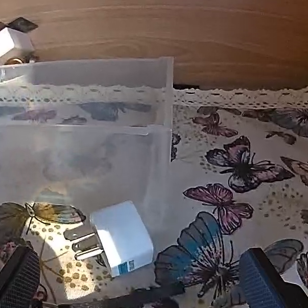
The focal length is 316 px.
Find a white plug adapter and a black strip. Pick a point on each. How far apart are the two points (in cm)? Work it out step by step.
White plug adapter: at (118, 238), depth: about 17.9 cm
Black strip: at (126, 300), depth: about 17.6 cm
Offset in the image plane: about 3.8 cm
Depth offset = 17.9 - 17.6 = 0.3 cm
Distance = sqrt(offset in the image plane^2 + depth offset^2) = sqrt(3.8^2 + 0.3^2) = 3.8 cm
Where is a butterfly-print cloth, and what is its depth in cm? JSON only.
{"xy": [248, 162], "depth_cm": 28.4}
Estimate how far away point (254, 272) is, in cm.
9.5
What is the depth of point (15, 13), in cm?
42.1
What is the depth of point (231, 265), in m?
0.19
